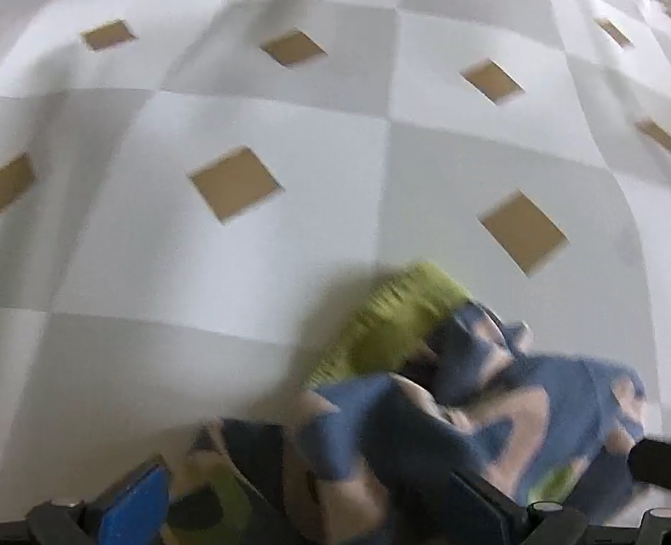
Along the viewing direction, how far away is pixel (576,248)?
30.7 cm.
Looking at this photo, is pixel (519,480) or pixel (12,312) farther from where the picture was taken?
Pixel (12,312).
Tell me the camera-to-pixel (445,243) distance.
29.8 cm.
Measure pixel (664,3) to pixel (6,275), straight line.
94.3 cm.
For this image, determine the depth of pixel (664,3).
67.7 cm.
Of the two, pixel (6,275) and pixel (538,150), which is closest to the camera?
Pixel (6,275).
